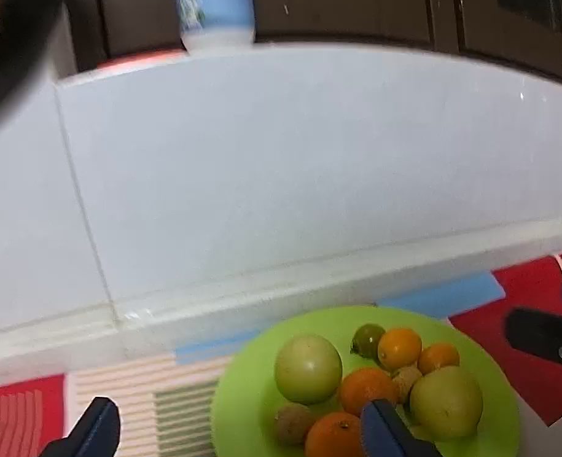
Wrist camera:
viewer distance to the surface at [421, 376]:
24.0 centimeters.
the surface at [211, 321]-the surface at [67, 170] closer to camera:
The surface at [67, 170].
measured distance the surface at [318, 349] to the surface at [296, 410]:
4.5 centimeters.
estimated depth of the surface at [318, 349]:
24.5 centimeters.
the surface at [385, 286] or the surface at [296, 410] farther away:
The surface at [385, 286].
